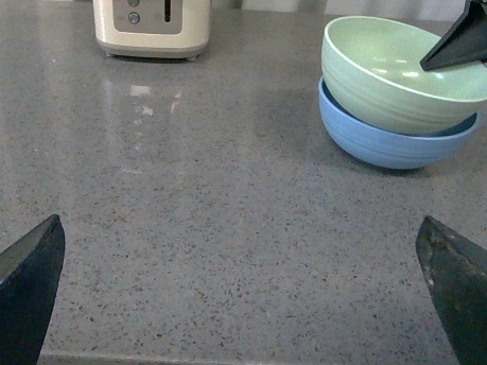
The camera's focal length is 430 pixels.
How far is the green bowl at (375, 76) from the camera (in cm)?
31.5
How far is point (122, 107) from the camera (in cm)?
45.7
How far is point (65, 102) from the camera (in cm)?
46.1
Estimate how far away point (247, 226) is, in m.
0.31
